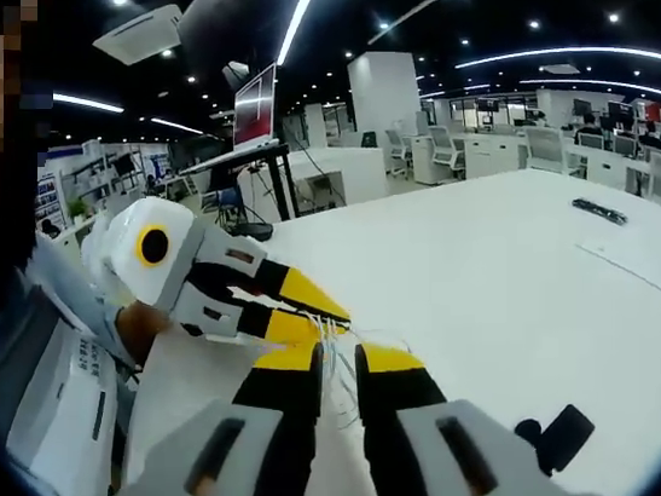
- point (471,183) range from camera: 659 millimetres
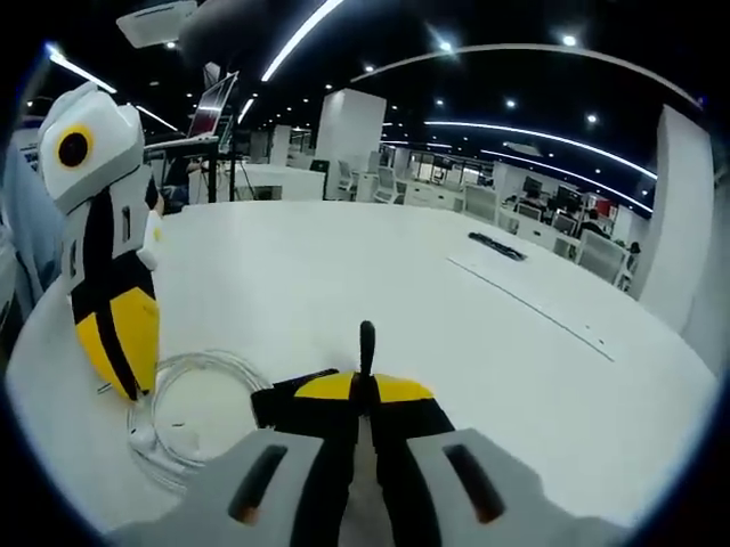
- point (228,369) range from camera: 123 millimetres
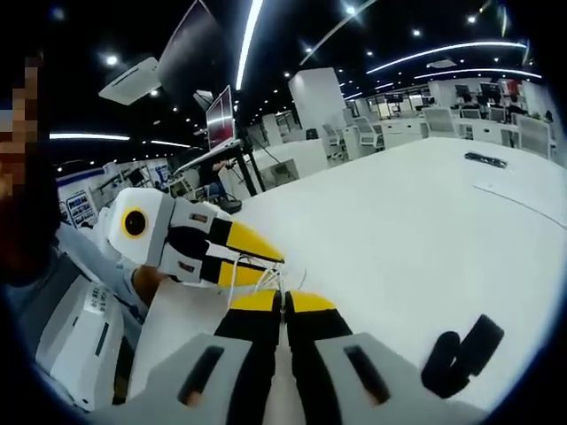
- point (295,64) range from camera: 3610 millimetres
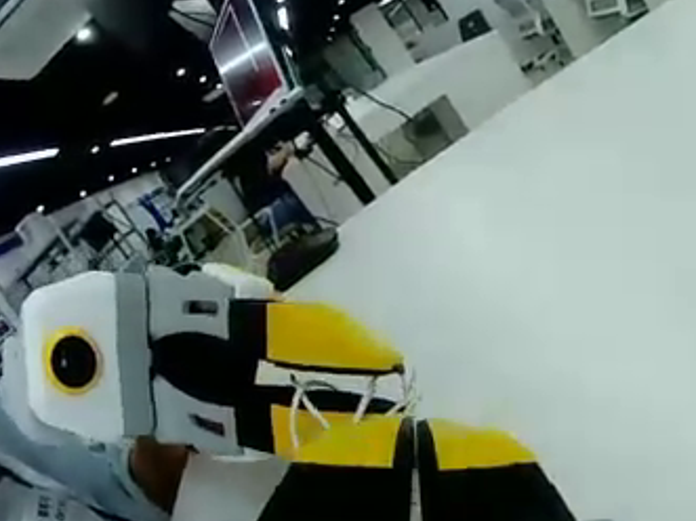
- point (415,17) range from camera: 4923 millimetres
